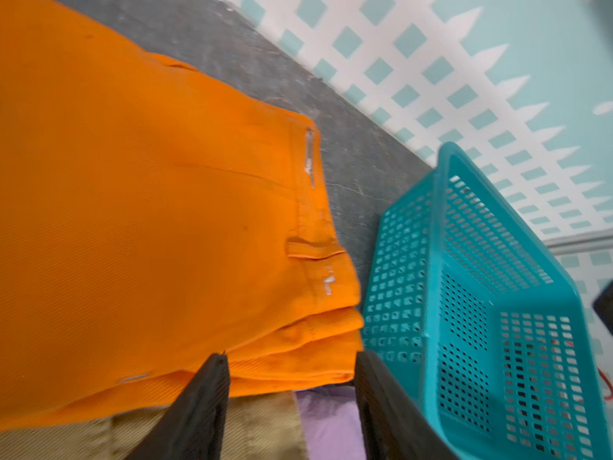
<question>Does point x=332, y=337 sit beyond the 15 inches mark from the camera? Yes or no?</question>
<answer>no</answer>
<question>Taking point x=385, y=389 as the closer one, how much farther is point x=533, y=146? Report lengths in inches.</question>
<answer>16</answer>
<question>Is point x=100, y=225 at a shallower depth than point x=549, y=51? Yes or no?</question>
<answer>yes</answer>
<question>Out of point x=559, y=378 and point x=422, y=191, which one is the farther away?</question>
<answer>point x=559, y=378</answer>
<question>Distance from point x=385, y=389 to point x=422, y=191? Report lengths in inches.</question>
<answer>10</answer>
